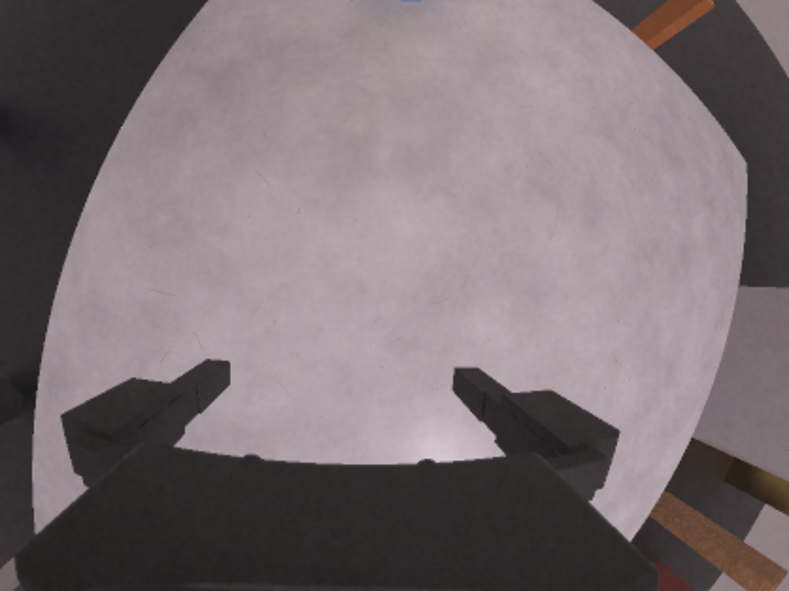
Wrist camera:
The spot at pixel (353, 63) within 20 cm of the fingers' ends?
no
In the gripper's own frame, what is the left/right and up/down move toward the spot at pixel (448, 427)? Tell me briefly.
9.1 cm right and 8.6 cm down, roughly.
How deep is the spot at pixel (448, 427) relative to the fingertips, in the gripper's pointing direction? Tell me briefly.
The spot at pixel (448, 427): 11.9 cm.
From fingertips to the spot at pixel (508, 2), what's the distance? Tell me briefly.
42.0 cm from the fingertips.
